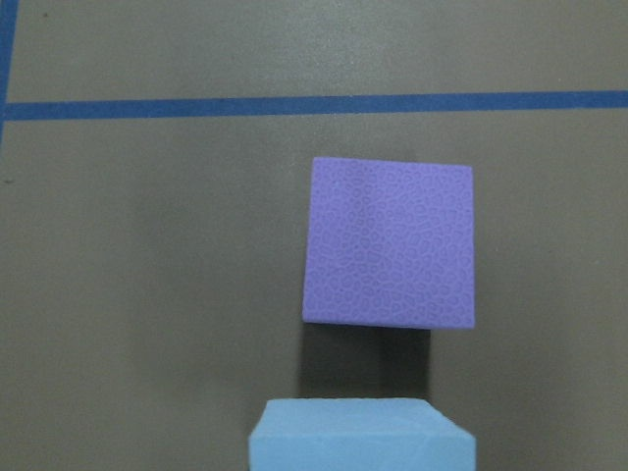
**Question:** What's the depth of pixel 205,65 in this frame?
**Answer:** The camera's distance to pixel 205,65 comes out to 245 mm.

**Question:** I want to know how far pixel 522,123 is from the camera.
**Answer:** The camera's distance to pixel 522,123 comes out to 242 mm.

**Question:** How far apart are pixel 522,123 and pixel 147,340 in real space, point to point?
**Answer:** The 3D distance between pixel 522,123 and pixel 147,340 comes to 222 mm.

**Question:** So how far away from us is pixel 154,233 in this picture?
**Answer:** The z-distance from the camera to pixel 154,233 is 226 mm.

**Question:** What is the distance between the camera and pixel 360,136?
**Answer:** The depth at pixel 360,136 is 239 mm.

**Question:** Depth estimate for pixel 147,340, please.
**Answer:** The distance between the lens and pixel 147,340 is 216 mm.

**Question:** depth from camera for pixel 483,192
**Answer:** Along the camera's viewing axis, pixel 483,192 is 234 mm out.

